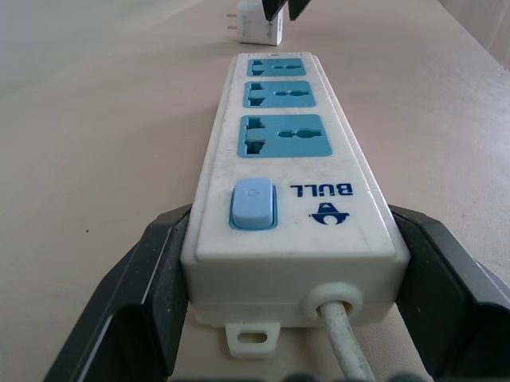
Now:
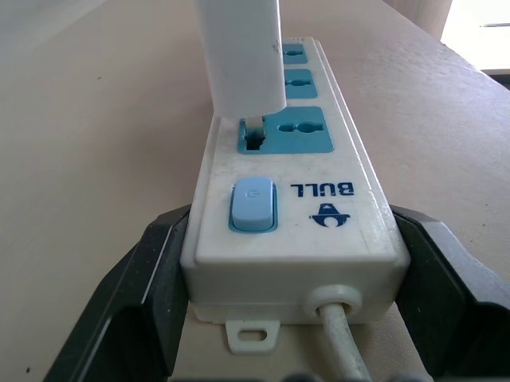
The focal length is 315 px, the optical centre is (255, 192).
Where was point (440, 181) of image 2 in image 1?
out of view
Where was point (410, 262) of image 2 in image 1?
on the gripper
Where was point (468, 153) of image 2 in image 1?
out of view
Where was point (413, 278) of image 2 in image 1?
on the gripper
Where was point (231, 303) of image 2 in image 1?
on the gripper
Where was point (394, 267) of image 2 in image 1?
on the gripper
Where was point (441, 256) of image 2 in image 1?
on the gripper
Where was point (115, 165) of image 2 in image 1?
hidden
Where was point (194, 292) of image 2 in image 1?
on the gripper
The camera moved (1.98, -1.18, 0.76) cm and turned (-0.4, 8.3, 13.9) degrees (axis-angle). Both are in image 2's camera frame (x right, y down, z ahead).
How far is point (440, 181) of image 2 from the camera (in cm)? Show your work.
In image 1: out of view, so can't triangulate
Depth ≈ 14.6 cm
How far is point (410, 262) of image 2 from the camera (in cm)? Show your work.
In image 1: it moves with the camera, so can't triangulate
Depth ≈ 7.7 cm
